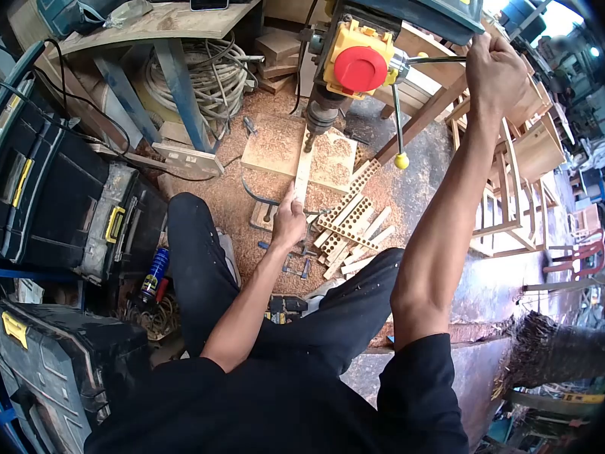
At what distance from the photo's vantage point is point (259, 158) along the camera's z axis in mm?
499

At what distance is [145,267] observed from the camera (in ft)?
2.276

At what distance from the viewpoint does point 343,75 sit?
147 mm

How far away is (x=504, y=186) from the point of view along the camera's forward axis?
75.5cm

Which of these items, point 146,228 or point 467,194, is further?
point 146,228

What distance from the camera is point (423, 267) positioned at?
9.67 inches

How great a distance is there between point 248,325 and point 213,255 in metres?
0.186

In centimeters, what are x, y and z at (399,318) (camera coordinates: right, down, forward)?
(12.6, 11.9, 26.8)

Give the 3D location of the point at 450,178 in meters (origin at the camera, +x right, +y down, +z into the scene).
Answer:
(0.162, -0.052, 0.214)

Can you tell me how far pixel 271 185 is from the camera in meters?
0.514

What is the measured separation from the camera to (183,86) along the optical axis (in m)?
0.462

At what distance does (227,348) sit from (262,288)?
4.69 inches

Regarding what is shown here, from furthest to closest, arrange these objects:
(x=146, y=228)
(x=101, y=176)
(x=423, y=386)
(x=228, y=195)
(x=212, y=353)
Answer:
(x=228, y=195) → (x=146, y=228) → (x=101, y=176) → (x=212, y=353) → (x=423, y=386)

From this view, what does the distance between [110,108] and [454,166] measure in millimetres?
1096

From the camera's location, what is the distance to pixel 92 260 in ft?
1.384

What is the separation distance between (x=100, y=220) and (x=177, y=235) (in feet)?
0.888

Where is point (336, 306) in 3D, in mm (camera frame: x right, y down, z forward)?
(77, 182, 507)

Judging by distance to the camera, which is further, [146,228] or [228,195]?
[228,195]

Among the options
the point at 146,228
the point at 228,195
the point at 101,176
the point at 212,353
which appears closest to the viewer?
the point at 212,353

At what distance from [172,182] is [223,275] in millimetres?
623

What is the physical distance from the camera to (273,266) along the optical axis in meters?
0.396

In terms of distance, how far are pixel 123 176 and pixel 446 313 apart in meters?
0.746

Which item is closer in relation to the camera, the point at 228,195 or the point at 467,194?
the point at 467,194
